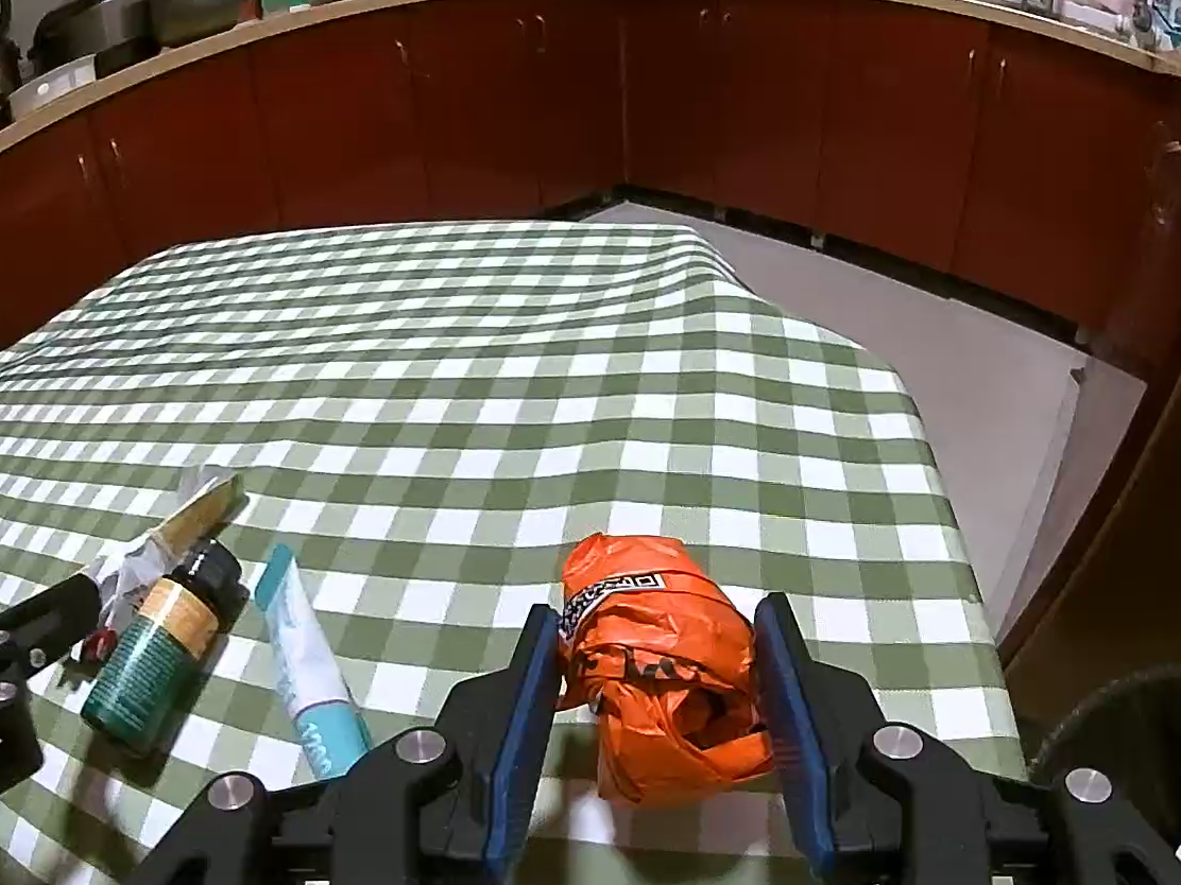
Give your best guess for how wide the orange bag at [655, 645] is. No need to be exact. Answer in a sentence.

The orange bag at [655, 645] is approximately 0.03 meters in width.

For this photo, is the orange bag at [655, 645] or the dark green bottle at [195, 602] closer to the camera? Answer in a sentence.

Between the orange bag at [655, 645] and the dark green bottle at [195, 602], the lens is nearest to the orange bag.

